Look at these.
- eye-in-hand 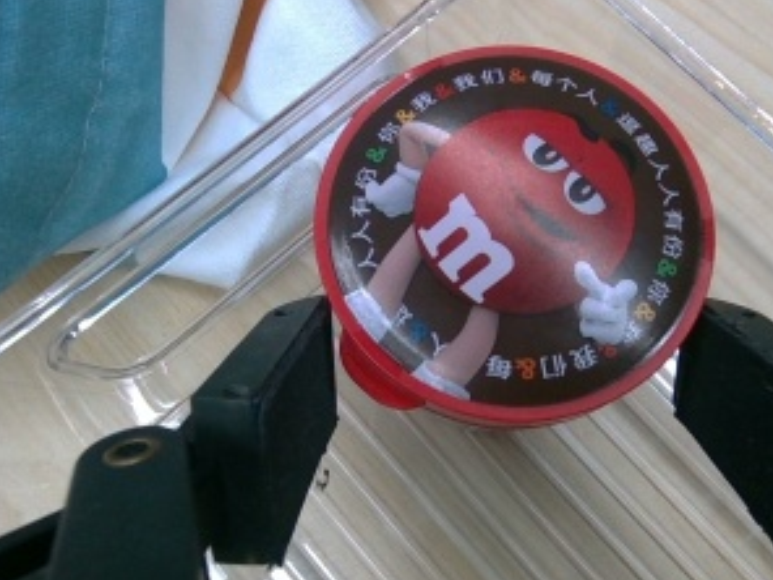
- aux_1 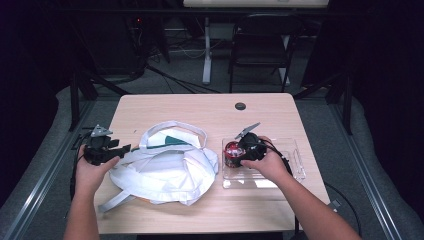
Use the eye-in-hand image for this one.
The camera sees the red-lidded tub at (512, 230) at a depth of 7.1 cm.
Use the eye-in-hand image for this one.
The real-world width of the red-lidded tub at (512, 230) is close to 5.1 cm.
